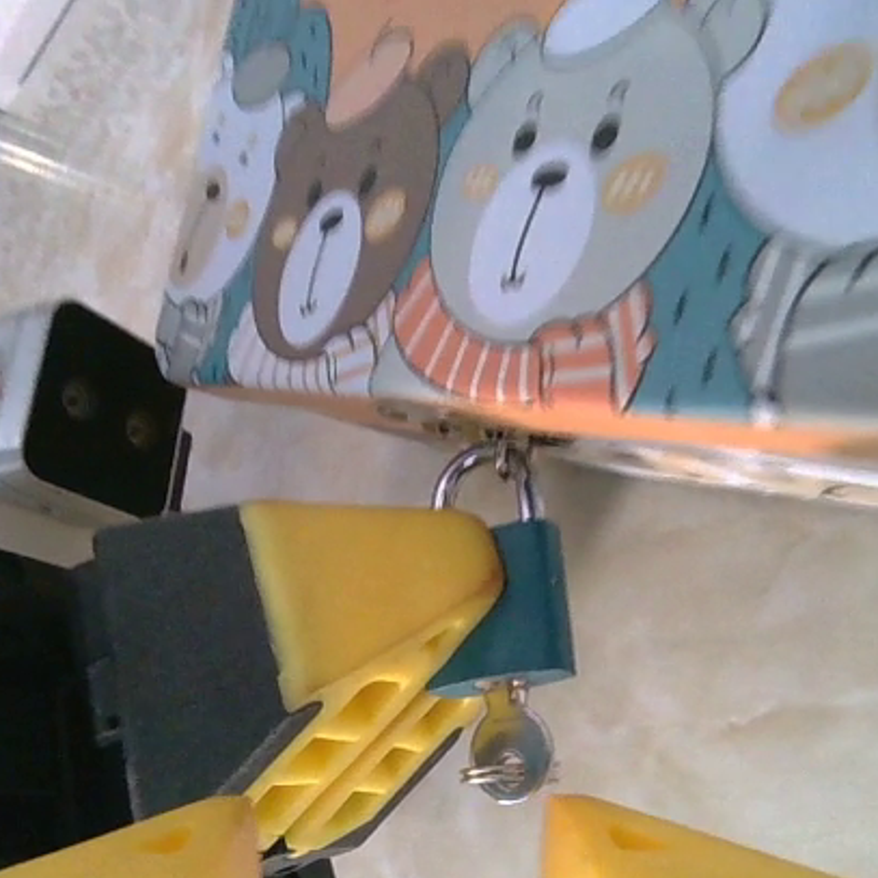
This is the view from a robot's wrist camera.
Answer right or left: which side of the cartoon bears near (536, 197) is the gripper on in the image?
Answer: left
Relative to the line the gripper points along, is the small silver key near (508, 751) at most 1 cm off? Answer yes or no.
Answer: No.
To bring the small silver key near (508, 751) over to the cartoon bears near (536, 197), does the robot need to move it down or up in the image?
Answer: up
